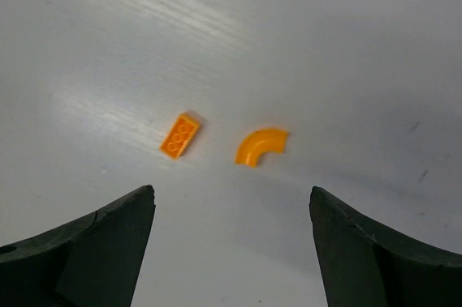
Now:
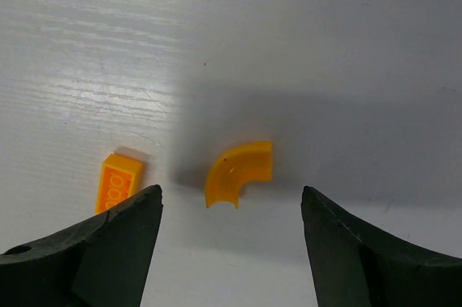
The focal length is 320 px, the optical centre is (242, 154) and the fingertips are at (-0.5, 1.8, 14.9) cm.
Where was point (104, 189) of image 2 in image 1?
[171, 133]
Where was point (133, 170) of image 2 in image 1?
[196, 125]
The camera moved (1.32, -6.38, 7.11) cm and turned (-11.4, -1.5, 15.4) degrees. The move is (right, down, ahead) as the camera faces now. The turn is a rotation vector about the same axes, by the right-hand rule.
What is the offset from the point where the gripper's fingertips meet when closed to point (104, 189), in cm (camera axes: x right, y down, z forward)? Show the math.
Same point in image 1: (171, 133)
Lens distortion: small
Corrected for the turn = (171, 133) rotated by (11.4, 1.5, -15.4) degrees = (166, 88)
Parallax in y = 88 - 189 = -101 px
Pixels from centre = 88 - 154 = -66 px
Depth = (focal length × move down - pixels from centre × move ahead) / parallax = (320 × (-6.38) - (-66) × 7.11) / (-101) = (-2041.6 - (-469.26)) / (-101) = -1572.34 / (-101) = 15.6 cm
Right of the camera = (x - centre x) × depth / focal length = (104 - 242) × 15.6 / 320 = -6.7 cm
Down from the camera = (y - centre y) × depth / focal length = (189 - 154) × 15.6 / 320 = 1.7 cm
Offset = (right, down, depth) - fingertips = (-6.7, 1.7, 15.6) - (-0.5, 1.8, 14.9) = (-6.2, -0.1, 0.7) cm
Would the fingertips close on that exact spot? no
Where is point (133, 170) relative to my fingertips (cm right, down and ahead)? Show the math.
Same point in image 1: (196, 125)
Lens distortion: small
Corrected for the turn = (196, 125) rotated by (11.4, 1.5, -15.4) degrees = (188, 73)
Parallax in y = 73 - 170 = -97 px
Pixels from centre = 73 - 154 = -81 px
Depth = (focal length × move down - pixels from centre × move ahead) / parallax = (320 × (-6.38) - (-81) × 7.11) / (-97) = (-2041.6 - (-575.91)) / (-97) = -1465.69 / (-97) = 15.1 cm
Right of the camera = (x - centre x) × depth / focal length = (133 - 242) × 15.1 / 320 = -5.1 cm
Down from the camera = (y - centre y) × depth / focal length = (170 - 154) × 15.1 / 320 = 0.8 cm
Offset = (right, down, depth) - fingertips = (-5.1, 0.8, 15.1) - (-0.5, 1.8, 14.9) = (-4.6, -1.0, 0.2) cm
Would the fingertips close on that exact spot? maybe
